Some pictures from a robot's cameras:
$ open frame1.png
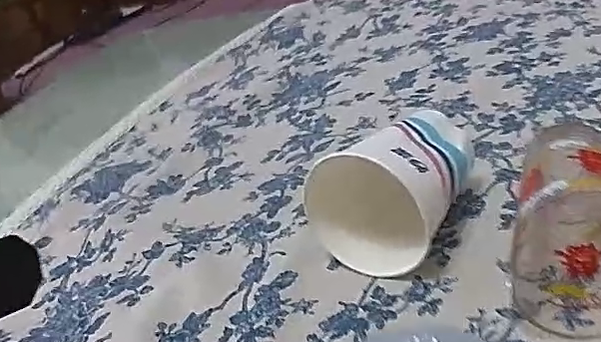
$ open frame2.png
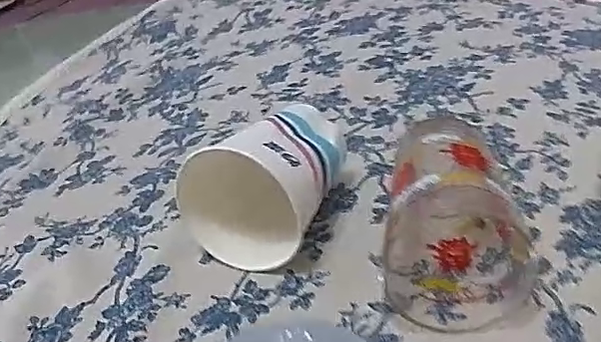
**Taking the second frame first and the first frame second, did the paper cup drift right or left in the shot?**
Right

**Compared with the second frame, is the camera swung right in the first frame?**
No

